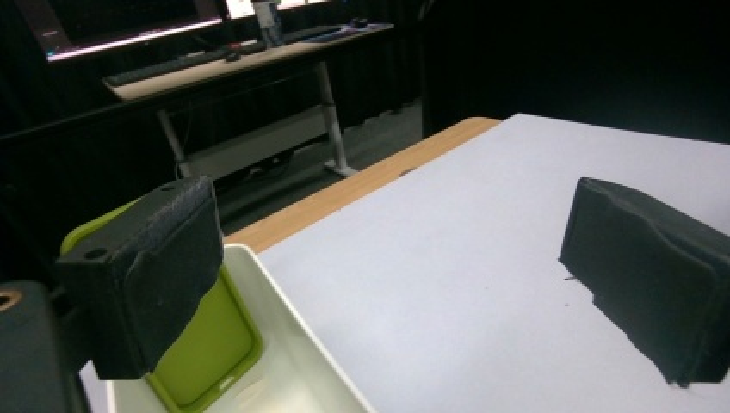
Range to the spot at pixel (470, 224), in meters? Roughly 0.414m.
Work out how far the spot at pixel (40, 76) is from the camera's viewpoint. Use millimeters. Depth: 1481mm.
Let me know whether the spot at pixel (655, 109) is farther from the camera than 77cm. Yes.
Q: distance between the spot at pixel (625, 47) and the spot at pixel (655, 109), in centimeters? About 19.4cm.
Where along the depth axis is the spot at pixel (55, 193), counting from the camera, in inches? Close to 64.2in.
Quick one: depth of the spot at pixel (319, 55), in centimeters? Close to 119.7cm.
